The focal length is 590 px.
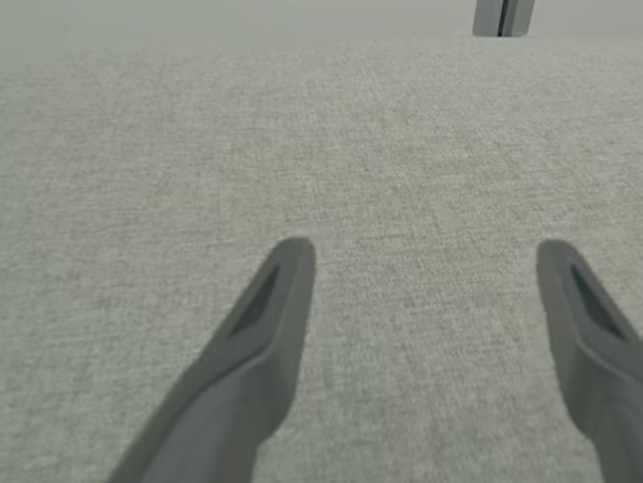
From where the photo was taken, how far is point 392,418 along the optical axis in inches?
5.06

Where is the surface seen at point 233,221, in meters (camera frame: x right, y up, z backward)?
(-0.025, 0.006, -0.180)

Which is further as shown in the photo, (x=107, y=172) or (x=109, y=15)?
(x=109, y=15)

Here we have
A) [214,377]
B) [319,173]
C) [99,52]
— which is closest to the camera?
[214,377]

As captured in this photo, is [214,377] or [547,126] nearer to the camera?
[214,377]

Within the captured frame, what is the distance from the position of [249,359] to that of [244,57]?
0.225 metres

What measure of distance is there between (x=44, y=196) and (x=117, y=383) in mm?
79

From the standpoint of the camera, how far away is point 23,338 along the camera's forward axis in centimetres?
15.2

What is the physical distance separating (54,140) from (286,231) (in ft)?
0.324

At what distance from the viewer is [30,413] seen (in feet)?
0.449

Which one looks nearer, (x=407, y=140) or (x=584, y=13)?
(x=407, y=140)

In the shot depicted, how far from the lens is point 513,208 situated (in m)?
0.178

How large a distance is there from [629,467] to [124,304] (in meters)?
0.126

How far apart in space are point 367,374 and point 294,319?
0.050 m

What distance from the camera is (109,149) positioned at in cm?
21.5

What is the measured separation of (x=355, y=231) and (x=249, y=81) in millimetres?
116

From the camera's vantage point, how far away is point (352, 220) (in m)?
0.178

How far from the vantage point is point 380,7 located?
588 millimetres

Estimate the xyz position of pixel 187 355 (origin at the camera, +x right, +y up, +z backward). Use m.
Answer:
(-0.030, -0.026, -0.145)

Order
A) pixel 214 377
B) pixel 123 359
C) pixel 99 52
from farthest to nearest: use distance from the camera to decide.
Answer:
pixel 99 52 → pixel 123 359 → pixel 214 377

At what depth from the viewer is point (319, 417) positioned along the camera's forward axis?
0.427ft

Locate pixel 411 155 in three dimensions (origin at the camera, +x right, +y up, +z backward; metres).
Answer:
(0.031, 0.030, -0.203)

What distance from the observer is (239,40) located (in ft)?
2.001
